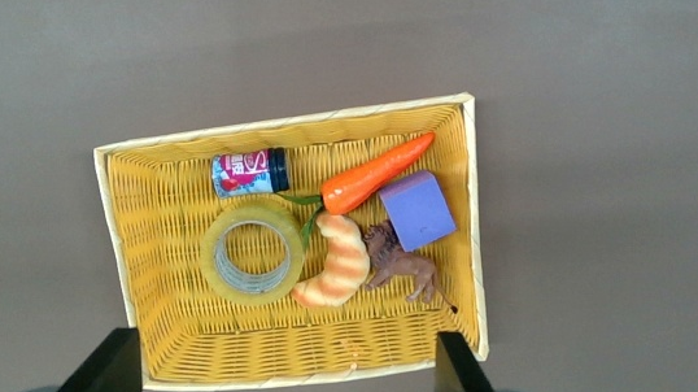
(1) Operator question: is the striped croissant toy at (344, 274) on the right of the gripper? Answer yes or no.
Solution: Yes.
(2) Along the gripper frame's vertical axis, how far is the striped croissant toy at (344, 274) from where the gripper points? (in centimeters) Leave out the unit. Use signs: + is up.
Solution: -11.2
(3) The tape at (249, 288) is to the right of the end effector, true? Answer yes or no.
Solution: No.
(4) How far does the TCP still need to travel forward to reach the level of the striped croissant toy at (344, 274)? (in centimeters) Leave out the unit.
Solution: 38.2
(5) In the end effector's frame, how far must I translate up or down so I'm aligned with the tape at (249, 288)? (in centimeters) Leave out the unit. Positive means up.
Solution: -12.8
